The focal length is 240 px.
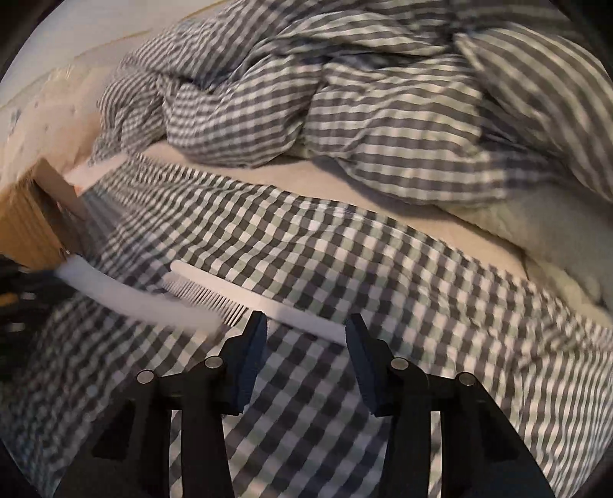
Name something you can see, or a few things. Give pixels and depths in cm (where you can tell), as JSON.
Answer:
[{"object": "bunched checked duvet", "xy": [345, 100], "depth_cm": 19.8}, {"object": "cream fleece blanket", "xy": [544, 230]}, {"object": "comb", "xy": [245, 301], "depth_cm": 17.1}, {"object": "pale pillow", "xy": [46, 104]}]

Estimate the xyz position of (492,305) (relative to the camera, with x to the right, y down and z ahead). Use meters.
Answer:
(0.151, 0.039, 0.145)

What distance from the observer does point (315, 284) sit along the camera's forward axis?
0.587 ft

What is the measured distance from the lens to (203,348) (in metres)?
0.147

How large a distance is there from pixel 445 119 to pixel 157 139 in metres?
0.626

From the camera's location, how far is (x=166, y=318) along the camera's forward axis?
15.7 centimetres

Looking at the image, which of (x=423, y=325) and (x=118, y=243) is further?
(x=118, y=243)

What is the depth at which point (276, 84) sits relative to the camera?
20.9 centimetres

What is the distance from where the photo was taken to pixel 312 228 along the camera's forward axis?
0.694 feet

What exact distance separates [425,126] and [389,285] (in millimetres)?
135

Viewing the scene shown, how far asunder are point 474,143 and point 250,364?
8.58 inches

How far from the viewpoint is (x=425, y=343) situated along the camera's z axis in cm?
14.2

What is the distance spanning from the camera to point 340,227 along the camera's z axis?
0.200 meters

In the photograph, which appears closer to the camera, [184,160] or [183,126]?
[183,126]

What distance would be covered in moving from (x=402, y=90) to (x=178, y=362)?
0.943ft

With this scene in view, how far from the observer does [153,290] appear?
0.176 metres

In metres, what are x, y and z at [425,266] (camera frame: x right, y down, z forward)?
(0.097, 0.007, 0.175)

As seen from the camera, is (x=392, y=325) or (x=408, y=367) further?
(x=392, y=325)
